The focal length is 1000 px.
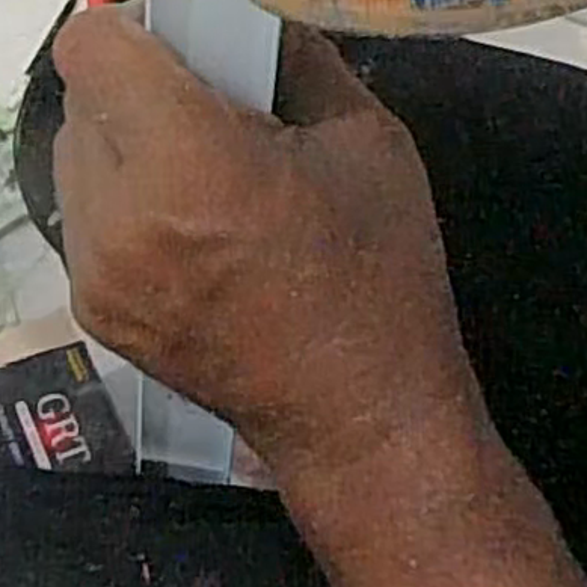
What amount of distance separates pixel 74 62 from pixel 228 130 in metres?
0.045

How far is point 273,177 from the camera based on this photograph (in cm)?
24.1

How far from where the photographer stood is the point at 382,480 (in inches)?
9.92

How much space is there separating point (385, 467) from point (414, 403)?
0.017 m

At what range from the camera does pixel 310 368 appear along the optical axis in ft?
0.834

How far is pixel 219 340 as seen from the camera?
0.842 feet

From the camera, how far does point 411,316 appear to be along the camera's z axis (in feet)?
0.829

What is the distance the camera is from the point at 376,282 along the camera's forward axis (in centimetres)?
25.0

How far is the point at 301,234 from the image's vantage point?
0.796 feet

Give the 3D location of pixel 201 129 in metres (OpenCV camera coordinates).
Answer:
(-0.022, -0.039, 0.236)

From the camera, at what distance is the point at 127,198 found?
241 millimetres

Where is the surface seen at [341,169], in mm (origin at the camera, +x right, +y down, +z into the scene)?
(12, -32, 258)

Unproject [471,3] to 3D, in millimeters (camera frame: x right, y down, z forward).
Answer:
(35, -57, 197)

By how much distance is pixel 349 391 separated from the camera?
9.99 inches
